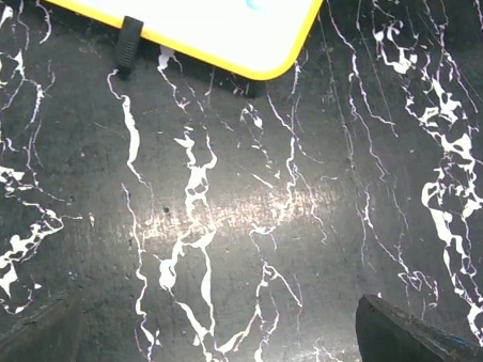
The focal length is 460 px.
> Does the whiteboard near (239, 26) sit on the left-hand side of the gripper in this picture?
no
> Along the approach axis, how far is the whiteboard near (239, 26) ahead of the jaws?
220 millimetres
